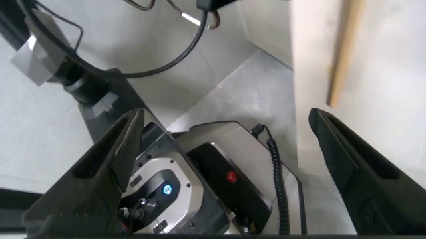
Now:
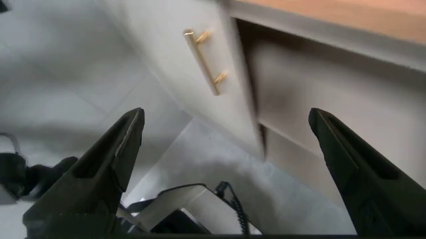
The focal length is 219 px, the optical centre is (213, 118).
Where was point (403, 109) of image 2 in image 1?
out of view
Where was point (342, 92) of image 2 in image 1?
out of view
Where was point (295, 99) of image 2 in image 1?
out of view
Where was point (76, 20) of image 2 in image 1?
out of view
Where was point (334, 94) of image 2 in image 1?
out of view
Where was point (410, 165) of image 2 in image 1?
out of view
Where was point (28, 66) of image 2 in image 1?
out of view
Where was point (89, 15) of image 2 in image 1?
out of view
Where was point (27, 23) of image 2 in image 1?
out of view
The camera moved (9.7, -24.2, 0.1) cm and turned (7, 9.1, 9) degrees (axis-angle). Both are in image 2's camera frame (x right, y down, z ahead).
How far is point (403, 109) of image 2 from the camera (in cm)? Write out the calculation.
Match in image 1: out of view, so can't triangulate
Depth ≈ 45.2 cm
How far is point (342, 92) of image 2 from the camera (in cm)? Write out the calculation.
Match in image 1: out of view, so can't triangulate
Depth ≈ 50.1 cm
